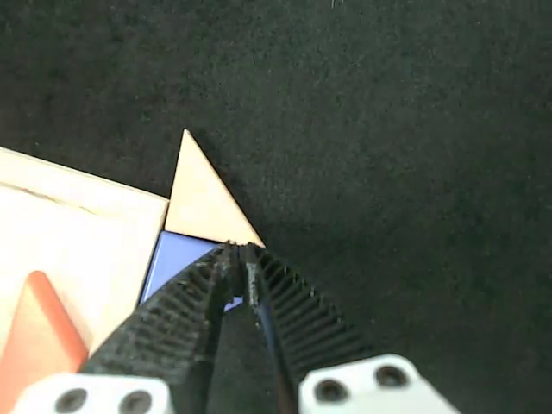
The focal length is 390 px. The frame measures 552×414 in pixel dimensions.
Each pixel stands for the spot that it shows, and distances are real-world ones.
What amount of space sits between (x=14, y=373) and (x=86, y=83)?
104mm

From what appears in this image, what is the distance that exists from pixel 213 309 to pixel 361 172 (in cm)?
7.3

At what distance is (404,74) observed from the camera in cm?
13.9

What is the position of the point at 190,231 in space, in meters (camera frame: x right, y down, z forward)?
(-0.028, 0.010, 0.134)

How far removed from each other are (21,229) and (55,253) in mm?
15

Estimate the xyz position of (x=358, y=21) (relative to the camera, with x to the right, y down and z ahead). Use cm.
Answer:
(3.0, -6.3, 13.7)

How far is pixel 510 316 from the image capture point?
145 mm

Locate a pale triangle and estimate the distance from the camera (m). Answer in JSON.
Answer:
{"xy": [205, 202], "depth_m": 0.133}

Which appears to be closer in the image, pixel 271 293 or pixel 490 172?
pixel 271 293

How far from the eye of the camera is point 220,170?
0.140 m

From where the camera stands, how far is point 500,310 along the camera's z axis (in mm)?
145

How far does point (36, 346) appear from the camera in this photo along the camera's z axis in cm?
13.4

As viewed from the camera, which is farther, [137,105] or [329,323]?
[137,105]

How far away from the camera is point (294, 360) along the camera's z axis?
0.084 m

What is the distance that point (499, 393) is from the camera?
14.7 centimetres

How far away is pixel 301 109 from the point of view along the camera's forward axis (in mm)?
139

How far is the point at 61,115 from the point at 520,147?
16.5 cm

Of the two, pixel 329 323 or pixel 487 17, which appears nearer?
pixel 329 323
